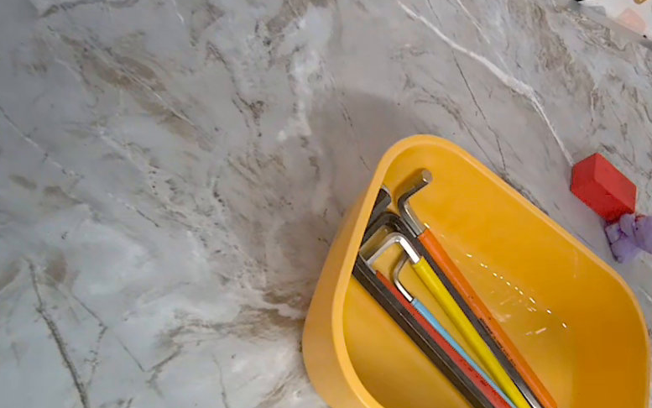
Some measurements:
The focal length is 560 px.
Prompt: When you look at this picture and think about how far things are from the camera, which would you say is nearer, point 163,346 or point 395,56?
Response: Point 163,346.

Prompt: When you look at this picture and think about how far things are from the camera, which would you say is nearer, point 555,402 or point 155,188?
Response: Point 155,188.

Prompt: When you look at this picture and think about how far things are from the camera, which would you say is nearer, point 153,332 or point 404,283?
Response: Point 153,332.

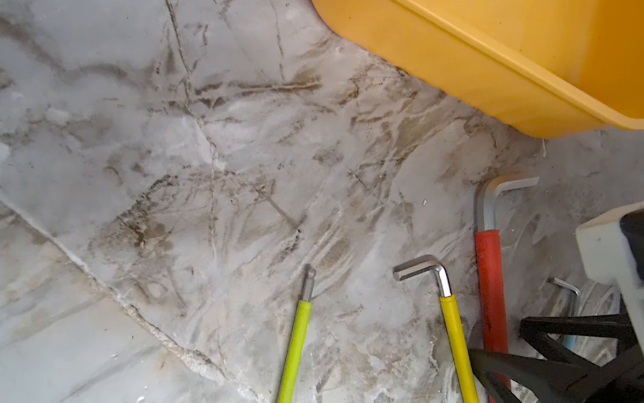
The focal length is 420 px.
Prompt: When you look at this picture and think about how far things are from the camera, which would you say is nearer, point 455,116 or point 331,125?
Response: Point 331,125.

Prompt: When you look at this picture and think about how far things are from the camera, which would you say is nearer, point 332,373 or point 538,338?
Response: Point 332,373.

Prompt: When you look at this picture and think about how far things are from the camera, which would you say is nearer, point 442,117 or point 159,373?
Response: Point 159,373.

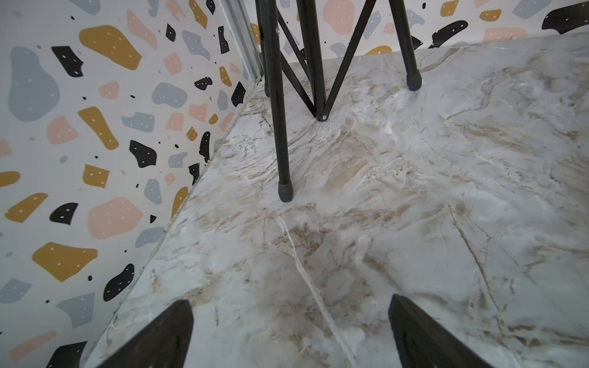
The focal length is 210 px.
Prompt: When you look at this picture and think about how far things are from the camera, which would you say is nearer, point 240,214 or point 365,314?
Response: Point 365,314.

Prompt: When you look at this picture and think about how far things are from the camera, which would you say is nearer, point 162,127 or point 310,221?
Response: Point 310,221.

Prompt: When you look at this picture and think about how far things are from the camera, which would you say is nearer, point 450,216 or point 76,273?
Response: Point 450,216.

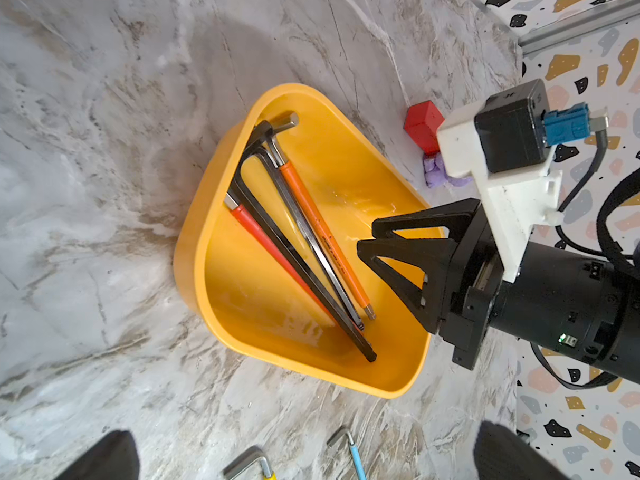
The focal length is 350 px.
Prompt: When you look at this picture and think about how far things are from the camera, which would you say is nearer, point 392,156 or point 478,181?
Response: Point 478,181.

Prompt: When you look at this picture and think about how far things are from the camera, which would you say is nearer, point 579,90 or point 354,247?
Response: Point 354,247.

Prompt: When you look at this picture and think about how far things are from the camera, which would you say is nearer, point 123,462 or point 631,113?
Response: Point 123,462.

